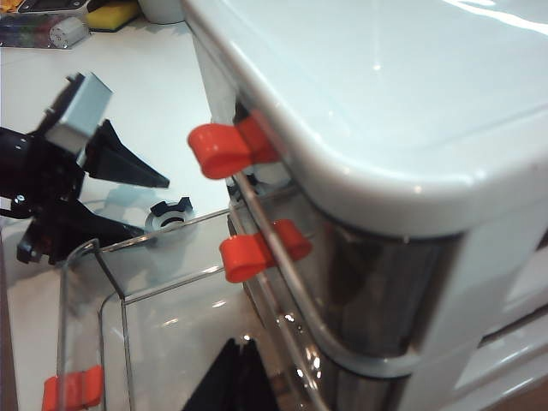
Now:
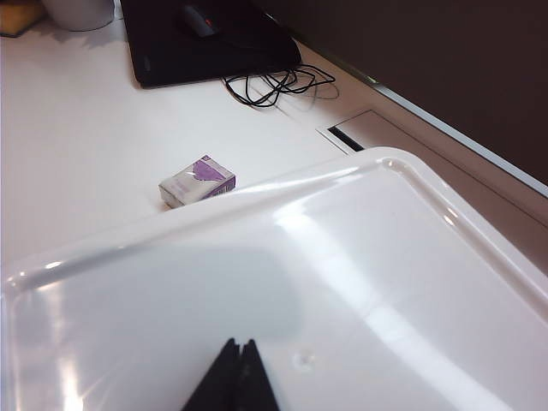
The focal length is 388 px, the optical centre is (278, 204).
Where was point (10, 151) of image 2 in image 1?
[117, 111]
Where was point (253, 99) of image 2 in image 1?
hidden
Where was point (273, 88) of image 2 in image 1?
hidden
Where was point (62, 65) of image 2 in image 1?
[156, 49]
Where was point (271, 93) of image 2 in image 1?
hidden
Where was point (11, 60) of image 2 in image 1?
[112, 48]
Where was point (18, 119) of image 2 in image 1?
[122, 88]
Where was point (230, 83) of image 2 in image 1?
hidden
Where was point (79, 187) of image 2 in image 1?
[178, 134]
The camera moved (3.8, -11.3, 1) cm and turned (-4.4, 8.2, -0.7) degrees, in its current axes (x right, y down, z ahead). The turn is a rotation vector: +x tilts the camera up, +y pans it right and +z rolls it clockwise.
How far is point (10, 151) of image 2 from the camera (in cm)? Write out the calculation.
In image 1: (117, 111)
Lens distortion: small
With the camera's turn undone = (117, 111) rotated by (4.4, -8.2, 0.7) degrees = (44, 68)
Shift in y = 68 - 151 = -83 px
Pixels from centre = 68 - 204 = -136 px
Depth = (focal length · move down - pixels from centre · move ahead) / shift = (388 · (-11.3) - (-136) · 1) / (-83) = (-4384.4 - (-136)) / (-83) = -4248.4 / (-83) = 51.2 cm
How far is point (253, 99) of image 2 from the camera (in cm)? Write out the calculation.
In image 1: hidden, so can't triangulate
Depth ≈ 61.1 cm
